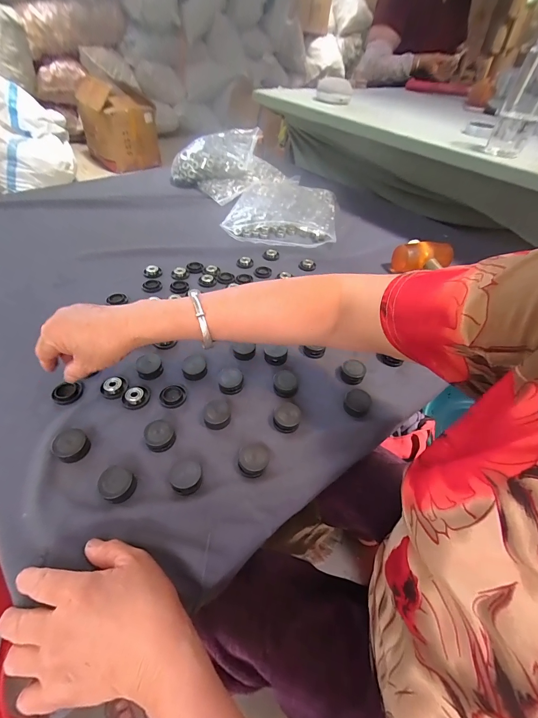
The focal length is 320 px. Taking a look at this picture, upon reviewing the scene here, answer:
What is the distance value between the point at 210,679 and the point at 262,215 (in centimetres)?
73.6

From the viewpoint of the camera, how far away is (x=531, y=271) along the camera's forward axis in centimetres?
19.7

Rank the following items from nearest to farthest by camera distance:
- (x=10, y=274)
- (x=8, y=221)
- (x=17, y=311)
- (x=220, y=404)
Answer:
(x=220, y=404) < (x=17, y=311) < (x=10, y=274) < (x=8, y=221)

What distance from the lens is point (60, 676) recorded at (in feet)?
0.701

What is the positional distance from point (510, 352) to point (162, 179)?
92.7 cm

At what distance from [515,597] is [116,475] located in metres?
0.323

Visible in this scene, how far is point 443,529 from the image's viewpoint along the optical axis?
228mm

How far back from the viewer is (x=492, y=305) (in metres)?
0.211

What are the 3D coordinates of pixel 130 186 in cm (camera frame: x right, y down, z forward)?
(-35.9, -44.7, 82.0)

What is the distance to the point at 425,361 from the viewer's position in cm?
27.4

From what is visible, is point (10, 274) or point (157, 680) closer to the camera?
point (157, 680)

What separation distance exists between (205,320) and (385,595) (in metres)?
0.308

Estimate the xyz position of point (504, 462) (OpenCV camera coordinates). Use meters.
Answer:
(0.149, 0.066, 0.199)

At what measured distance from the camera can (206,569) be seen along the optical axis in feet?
0.921

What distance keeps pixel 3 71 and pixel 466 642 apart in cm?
291.7

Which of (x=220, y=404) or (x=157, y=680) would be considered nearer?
(x=157, y=680)

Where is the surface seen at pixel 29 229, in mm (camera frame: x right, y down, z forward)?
(-490, -265, 646)

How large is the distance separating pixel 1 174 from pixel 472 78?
2.583 metres

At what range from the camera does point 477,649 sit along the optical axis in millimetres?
187

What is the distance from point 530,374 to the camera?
19.6 centimetres

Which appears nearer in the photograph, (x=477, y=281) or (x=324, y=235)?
(x=477, y=281)

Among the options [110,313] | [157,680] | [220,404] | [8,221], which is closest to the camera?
[157,680]

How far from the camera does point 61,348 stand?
0.307 metres
